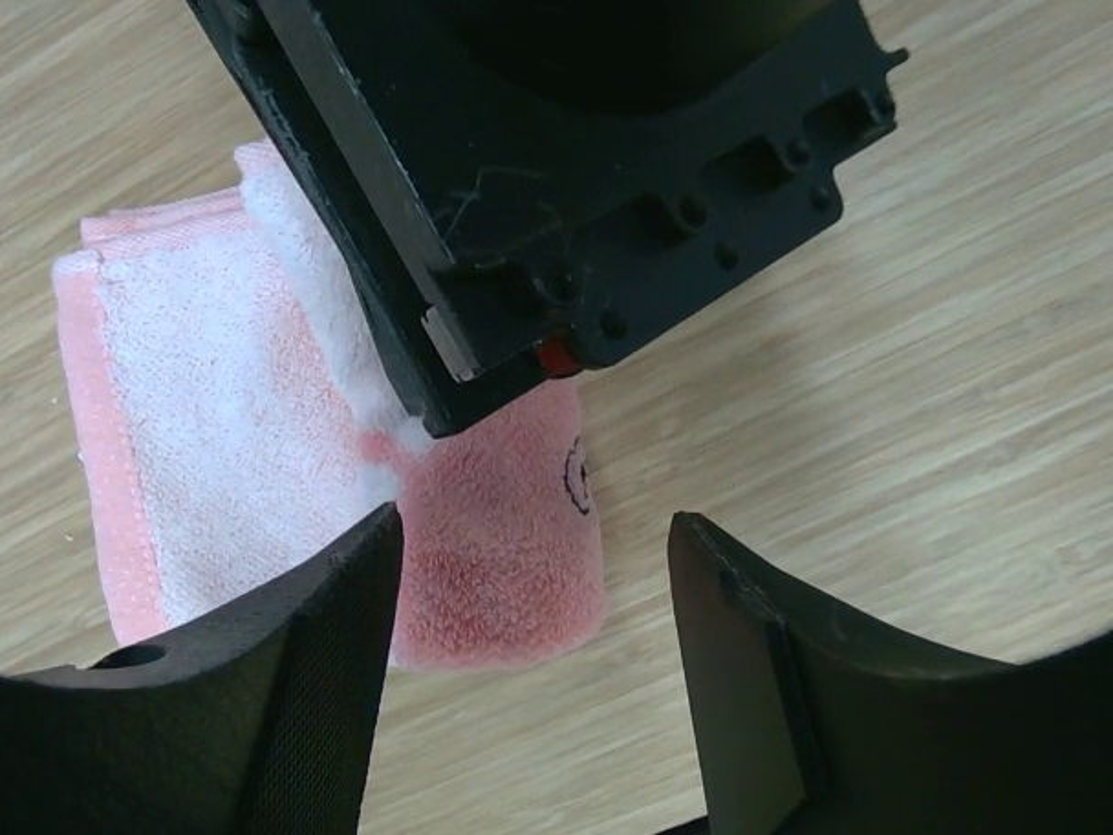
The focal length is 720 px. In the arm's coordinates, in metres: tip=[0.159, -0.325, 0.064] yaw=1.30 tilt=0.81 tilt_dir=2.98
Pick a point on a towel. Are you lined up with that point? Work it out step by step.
Towel: pixel (246, 429)
Going straight down, the gripper lands at: (554, 512)
Offset right in the picture ≈ -0.086 m
Offset up in the picture ≈ 0.019 m
Picture right, in the arm's axes = (cos(yaw), sin(yaw)) = (cos(1.30), sin(1.30)) = (0.267, 0.964)
Picture up, in the arm's axes = (-sin(yaw), cos(yaw)) = (-0.964, 0.267)
Move = offset right × picture right + offset up × picture up = -0.086 × (0.267, 0.964) + 0.019 × (-0.964, 0.267) = (-0.041, -0.078) m
Goal = tip + move = (0.159, -0.325) + (-0.041, -0.078) = (0.118, -0.403) m
Distance to move = √((-0.041)² + (-0.078)²) = 0.088 m
Lined up (within 0.02 m)? 0.088 ≥ 0.02, so no
